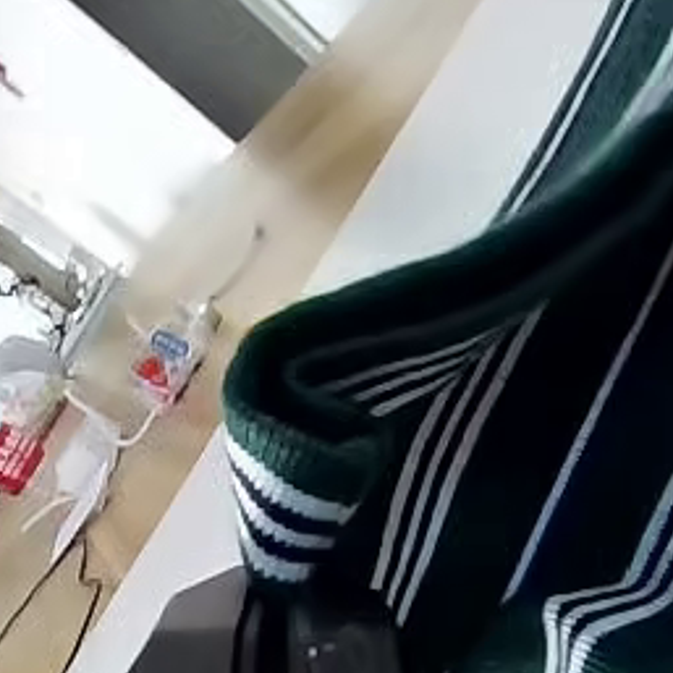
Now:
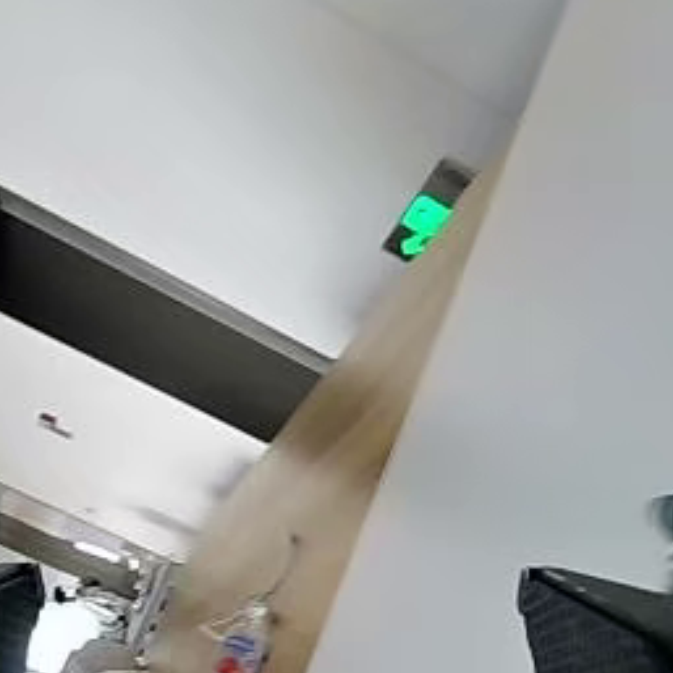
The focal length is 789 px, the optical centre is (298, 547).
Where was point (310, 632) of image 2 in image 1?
hidden
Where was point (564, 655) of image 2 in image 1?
on the gripper
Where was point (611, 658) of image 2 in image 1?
on the gripper
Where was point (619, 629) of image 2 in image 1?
on the gripper
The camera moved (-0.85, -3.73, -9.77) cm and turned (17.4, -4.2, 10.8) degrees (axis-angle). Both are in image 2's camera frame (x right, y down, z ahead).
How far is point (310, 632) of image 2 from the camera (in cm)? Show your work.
Same point in image 1: hidden, so can't triangulate
Depth by eye ≈ 57.7 cm
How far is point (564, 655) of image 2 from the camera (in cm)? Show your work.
Same point in image 1: it moves with the camera, so can't triangulate
Depth by eye ≈ 9.1 cm
